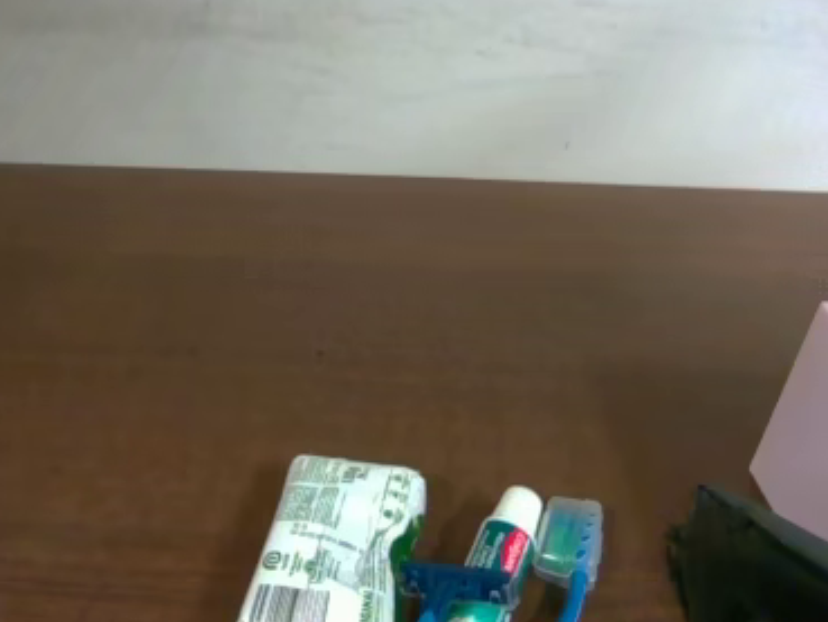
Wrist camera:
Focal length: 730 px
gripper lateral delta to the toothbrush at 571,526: 9.5 centimeters to the right
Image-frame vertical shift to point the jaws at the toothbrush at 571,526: down
